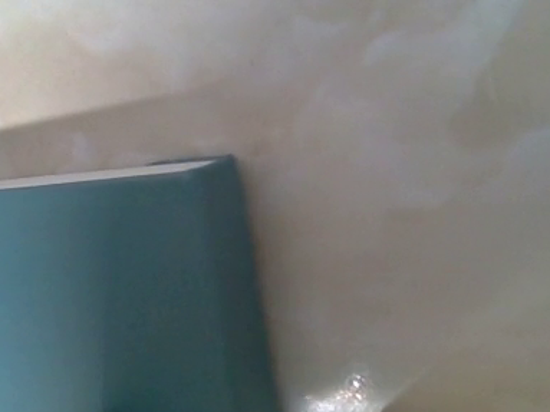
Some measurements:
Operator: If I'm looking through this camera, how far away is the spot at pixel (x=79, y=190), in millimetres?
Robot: About 84 millimetres.
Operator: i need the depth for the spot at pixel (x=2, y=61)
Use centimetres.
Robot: I'd estimate 10 centimetres.
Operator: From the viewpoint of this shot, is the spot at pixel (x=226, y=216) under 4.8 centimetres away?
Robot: No
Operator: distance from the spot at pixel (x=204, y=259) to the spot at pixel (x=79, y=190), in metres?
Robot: roughly 0.02 metres
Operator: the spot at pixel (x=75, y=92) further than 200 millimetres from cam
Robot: No
